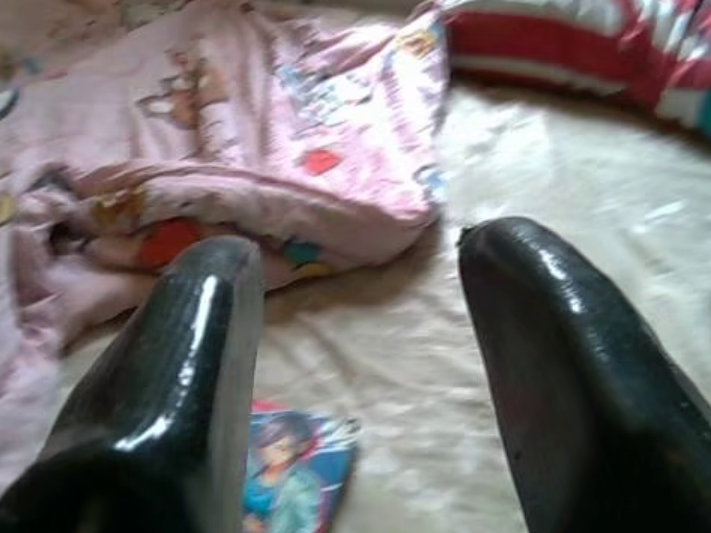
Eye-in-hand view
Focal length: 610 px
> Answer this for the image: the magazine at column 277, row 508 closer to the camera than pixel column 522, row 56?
Yes
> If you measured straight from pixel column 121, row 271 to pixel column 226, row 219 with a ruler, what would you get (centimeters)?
11.0
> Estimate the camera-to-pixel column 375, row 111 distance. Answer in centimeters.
87.2
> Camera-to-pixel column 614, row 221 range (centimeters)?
72.8
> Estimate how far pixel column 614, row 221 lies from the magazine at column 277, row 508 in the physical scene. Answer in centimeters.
54.3
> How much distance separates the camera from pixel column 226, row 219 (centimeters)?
53.7
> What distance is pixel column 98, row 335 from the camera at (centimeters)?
51.4
